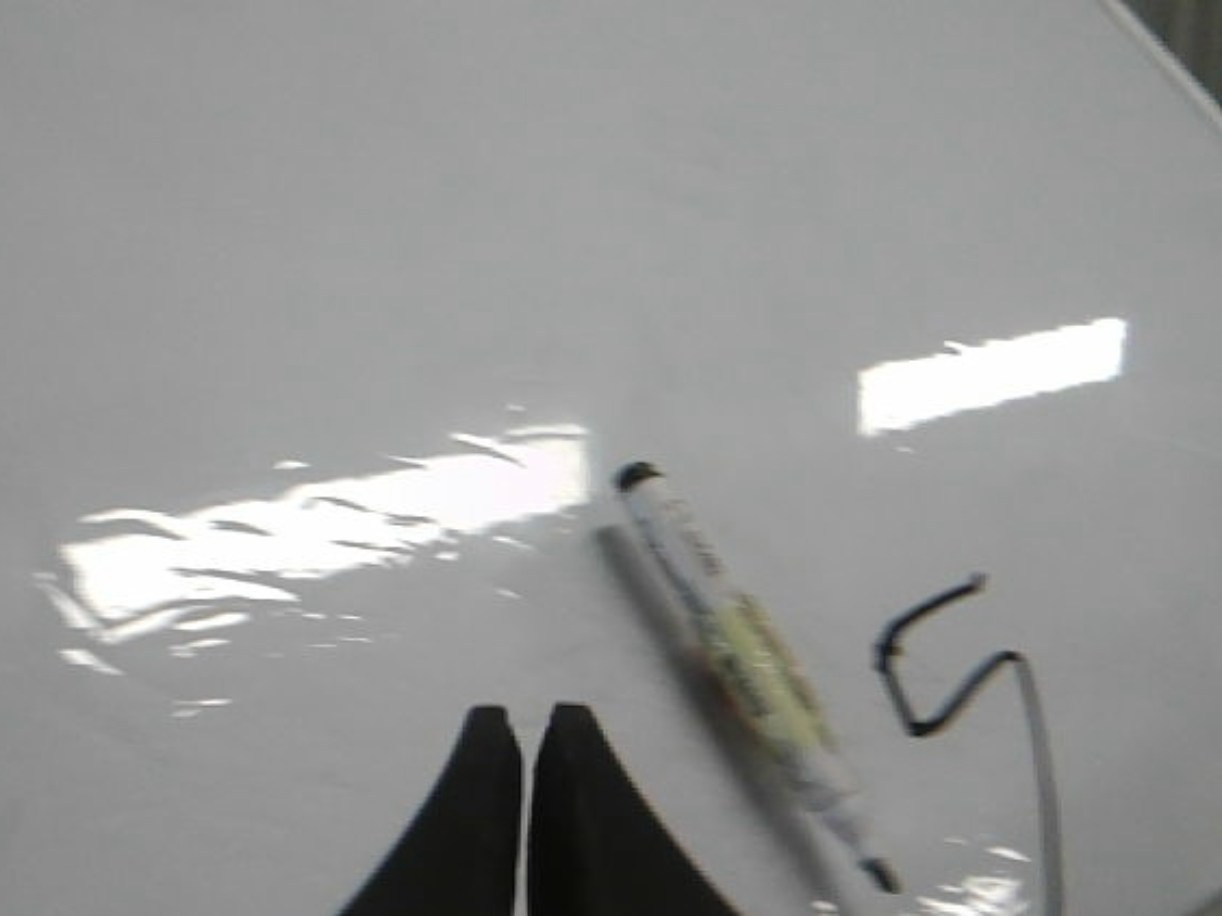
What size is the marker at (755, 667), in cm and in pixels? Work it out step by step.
True size ~ 13.7 cm
Opposite edges: (638, 462), (881, 888)
Size in the image = sqrt((881 - 638)**2 + (888 - 462)**2) = 490 px
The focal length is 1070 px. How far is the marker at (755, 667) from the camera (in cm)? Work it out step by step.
Depth = focal length * true size / size in the image = 1070 * 13.7 / 490 = 29.9 cm
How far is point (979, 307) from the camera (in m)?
0.452
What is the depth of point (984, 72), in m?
0.550
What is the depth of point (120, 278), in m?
0.317
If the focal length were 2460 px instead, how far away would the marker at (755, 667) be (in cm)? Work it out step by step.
Depth = focal length * true size / size in the image = 2460 * 13.7 / 490 = 68.8 cm
